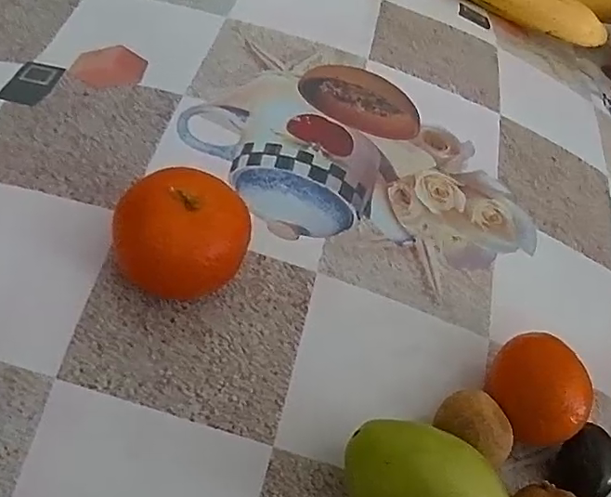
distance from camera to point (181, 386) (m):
0.156
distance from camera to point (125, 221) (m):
0.151
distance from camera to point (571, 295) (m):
0.219
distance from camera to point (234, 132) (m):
0.213
